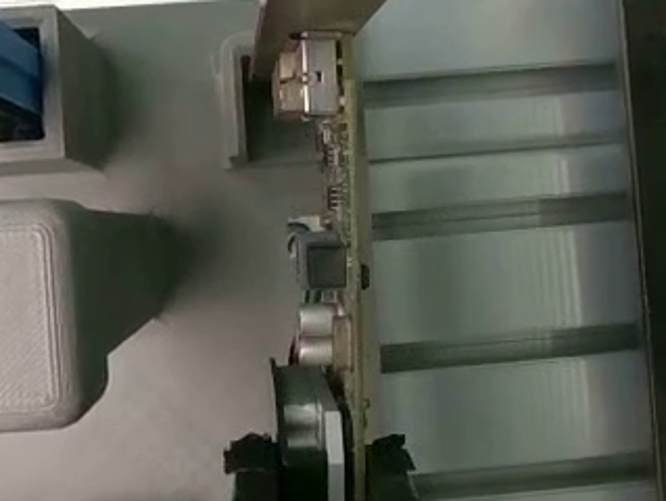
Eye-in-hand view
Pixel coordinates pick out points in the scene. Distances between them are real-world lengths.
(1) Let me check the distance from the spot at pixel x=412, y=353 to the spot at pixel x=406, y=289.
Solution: 2.0 cm.
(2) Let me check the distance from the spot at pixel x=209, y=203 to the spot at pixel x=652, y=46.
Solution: 13.2 cm.
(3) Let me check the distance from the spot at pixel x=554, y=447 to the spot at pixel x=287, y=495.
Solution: 13.2 cm.
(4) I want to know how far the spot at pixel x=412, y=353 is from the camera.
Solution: 25.0 cm.
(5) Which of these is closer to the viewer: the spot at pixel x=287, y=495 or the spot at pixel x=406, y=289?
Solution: The spot at pixel x=287, y=495.
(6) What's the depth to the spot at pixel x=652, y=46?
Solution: 23.0 cm.
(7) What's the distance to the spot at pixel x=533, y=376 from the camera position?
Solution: 25.2 cm.
